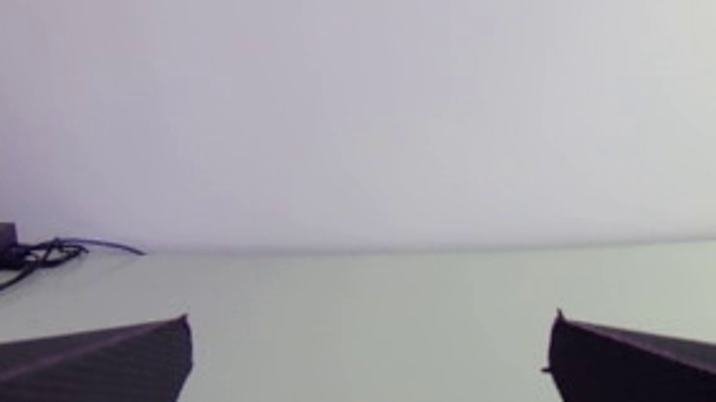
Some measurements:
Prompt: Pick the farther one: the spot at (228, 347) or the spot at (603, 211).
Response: The spot at (603, 211).

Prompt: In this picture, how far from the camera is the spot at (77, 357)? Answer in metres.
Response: About 0.070 meters.

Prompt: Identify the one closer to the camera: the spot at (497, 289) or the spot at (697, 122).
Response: The spot at (497, 289).

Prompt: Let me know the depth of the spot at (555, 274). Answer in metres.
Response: About 0.702 meters.

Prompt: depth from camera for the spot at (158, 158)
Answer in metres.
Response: About 0.781 meters.

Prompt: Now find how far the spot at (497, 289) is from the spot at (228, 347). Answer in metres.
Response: About 0.318 meters.

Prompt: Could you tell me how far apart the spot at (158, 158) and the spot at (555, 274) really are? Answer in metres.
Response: About 0.563 meters.

